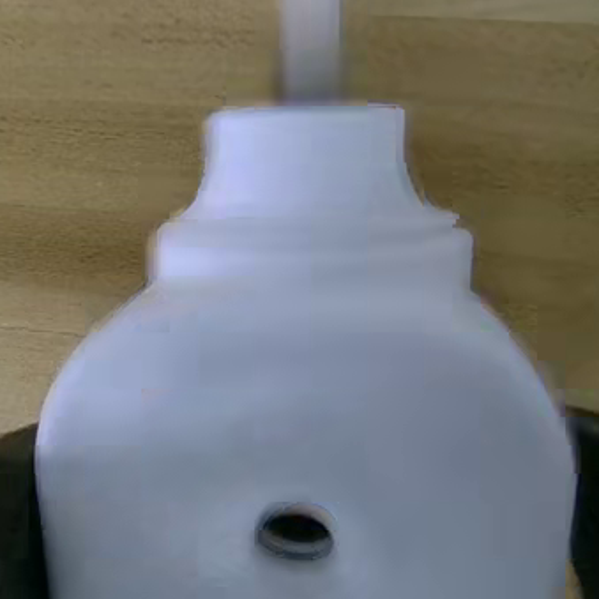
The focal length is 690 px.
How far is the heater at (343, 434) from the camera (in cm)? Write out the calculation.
Real size ~ 5.7 cm
Edge pixels: (44, 405), (574, 458)
Size in pixels = sqrt((574 - 44)**2 + (458 - 405)**2) = 533 px
Depth = focal length * real size / size in pixels = 690 * 5.7 / 533 = 7.4 cm
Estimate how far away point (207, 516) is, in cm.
7.3
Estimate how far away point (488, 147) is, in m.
0.100
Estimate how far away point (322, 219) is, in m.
0.072
